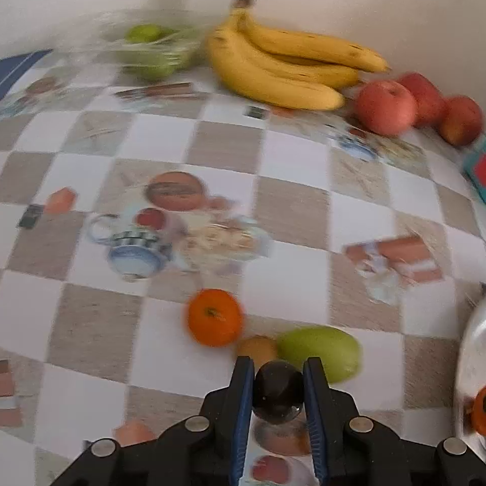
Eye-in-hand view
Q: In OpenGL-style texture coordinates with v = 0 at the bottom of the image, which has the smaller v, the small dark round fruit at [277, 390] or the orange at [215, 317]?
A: the small dark round fruit
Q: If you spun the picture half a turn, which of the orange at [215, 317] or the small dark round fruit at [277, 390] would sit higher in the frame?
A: the small dark round fruit
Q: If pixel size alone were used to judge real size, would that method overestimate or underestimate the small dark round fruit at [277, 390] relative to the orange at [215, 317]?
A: overestimate
